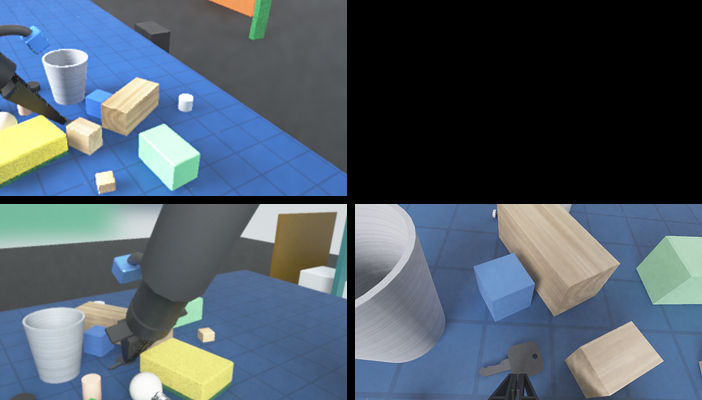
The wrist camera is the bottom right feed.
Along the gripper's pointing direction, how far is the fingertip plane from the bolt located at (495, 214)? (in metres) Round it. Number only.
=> 0.11
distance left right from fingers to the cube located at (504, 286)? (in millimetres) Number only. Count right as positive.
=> -10
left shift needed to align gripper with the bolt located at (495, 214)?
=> Yes
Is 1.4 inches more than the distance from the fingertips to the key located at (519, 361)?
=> Yes
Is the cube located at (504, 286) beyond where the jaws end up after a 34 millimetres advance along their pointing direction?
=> No
